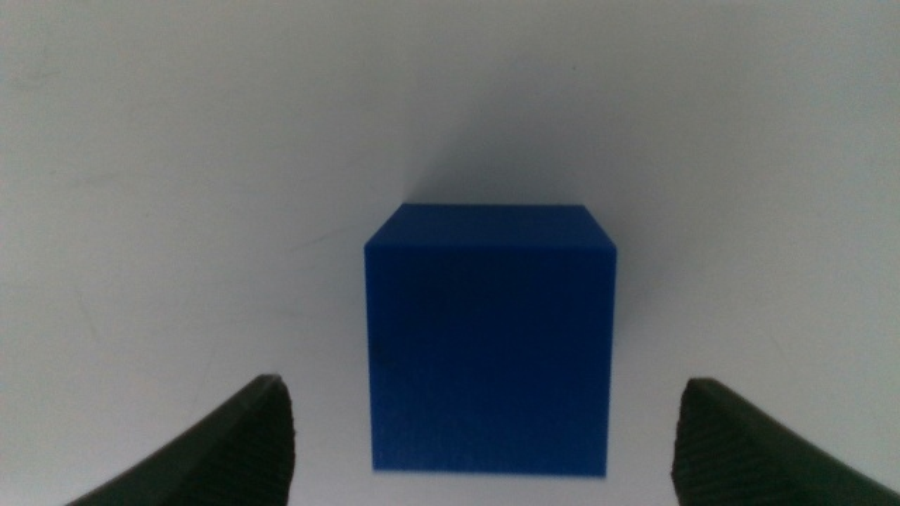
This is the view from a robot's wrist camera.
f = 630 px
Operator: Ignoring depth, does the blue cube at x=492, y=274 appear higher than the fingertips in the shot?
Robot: yep
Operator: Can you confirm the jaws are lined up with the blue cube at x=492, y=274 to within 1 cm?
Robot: nope
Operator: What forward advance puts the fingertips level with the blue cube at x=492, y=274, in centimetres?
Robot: approximately 1.3 cm
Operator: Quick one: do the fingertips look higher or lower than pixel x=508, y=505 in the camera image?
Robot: higher
